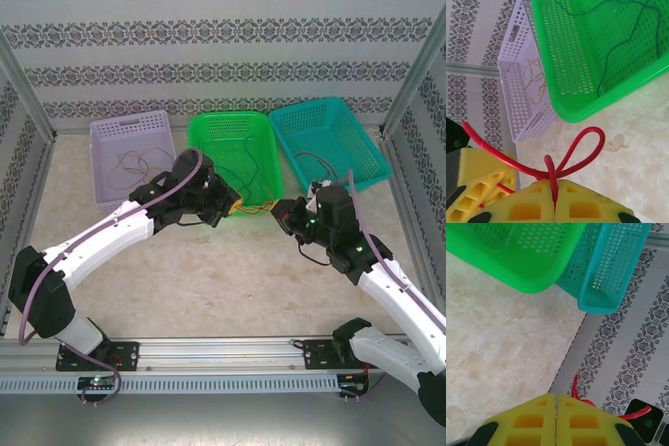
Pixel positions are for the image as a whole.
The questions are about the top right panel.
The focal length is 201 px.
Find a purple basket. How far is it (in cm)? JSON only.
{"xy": [519, 92], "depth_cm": 68.0}
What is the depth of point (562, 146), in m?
0.50
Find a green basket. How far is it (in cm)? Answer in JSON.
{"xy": [564, 56], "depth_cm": 39.0}
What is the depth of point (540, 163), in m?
0.61
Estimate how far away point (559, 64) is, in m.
0.38
